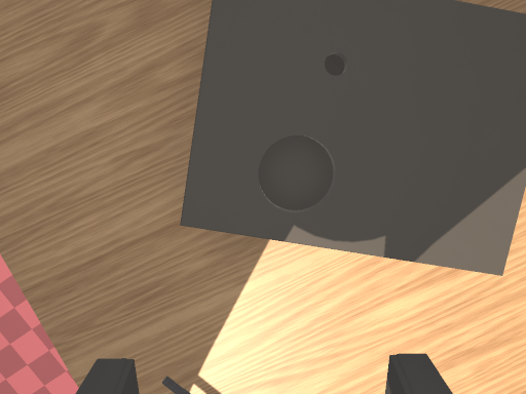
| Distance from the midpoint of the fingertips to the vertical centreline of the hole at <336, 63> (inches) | 4 |
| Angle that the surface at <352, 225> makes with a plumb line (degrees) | 90 |
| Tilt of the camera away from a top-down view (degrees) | 9 |
